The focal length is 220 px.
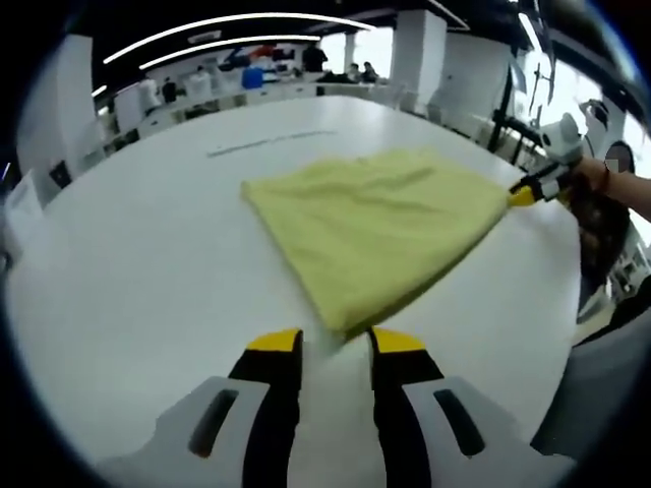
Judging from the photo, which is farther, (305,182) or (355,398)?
(305,182)

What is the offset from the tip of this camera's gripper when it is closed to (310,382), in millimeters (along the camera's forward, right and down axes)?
(-18, -11, 33)

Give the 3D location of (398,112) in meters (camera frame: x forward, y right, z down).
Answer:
(0.735, 0.260, -0.513)

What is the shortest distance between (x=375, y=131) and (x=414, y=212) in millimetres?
327

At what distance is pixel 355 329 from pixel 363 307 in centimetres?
1.6

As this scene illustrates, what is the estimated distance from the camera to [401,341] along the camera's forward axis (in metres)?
0.093

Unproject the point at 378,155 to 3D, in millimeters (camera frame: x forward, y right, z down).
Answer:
(331, 74, -139)

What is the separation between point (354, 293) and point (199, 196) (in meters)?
0.229

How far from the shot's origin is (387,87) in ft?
6.612

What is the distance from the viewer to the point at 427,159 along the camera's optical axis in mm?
345

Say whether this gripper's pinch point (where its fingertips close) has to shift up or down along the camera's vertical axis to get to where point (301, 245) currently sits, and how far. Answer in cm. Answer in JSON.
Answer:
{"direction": "up", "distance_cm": 4.6}

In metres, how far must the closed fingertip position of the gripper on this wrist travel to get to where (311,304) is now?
0.025

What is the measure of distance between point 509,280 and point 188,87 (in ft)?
7.901

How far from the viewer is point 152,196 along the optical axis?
0.785ft

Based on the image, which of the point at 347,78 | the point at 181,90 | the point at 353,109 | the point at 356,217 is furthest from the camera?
the point at 181,90

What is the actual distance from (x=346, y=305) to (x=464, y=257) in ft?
0.426

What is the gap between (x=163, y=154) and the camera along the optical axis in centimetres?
37.6

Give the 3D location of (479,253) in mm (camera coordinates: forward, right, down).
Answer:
(187, 151, 14)

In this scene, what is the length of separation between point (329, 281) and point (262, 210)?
0.109 m

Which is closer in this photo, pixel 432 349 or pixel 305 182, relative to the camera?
pixel 432 349

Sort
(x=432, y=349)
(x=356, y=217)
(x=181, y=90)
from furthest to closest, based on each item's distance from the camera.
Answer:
1. (x=181, y=90)
2. (x=356, y=217)
3. (x=432, y=349)

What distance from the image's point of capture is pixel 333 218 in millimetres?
205

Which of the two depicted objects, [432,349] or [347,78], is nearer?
[432,349]

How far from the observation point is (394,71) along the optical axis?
138.91 inches

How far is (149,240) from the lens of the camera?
177mm

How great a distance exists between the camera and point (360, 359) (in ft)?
0.387

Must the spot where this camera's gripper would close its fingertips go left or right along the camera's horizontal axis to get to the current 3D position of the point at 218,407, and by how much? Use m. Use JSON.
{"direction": "left", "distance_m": 0.035}
